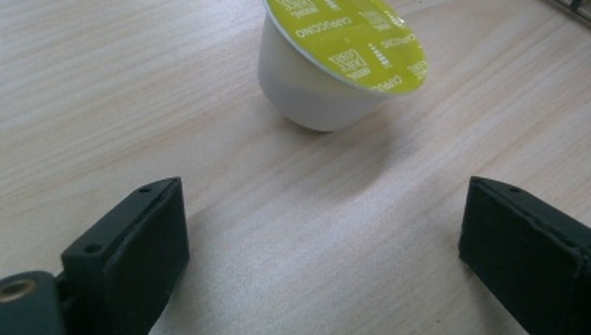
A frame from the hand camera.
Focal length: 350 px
Input: What's the depth of the yellow-topped white capsule at [335, 58] in this frame?
[A] 4.4 cm
[B] 8.9 cm
Output: [B] 8.9 cm
Input: farther from camera: pixel [494, 55] or pixel [82, 167]?
[A] pixel [494, 55]
[B] pixel [82, 167]
Output: [A] pixel [494, 55]
Input: how far away is pixel [383, 231] from the camera in this shot
[A] 6.3 cm
[B] 10.5 cm
Output: [B] 10.5 cm
Input: Pixel [165, 262] vs pixel [284, 138]: is the first one nearer the camera?
[A] No
[B] Yes
Output: [B] Yes
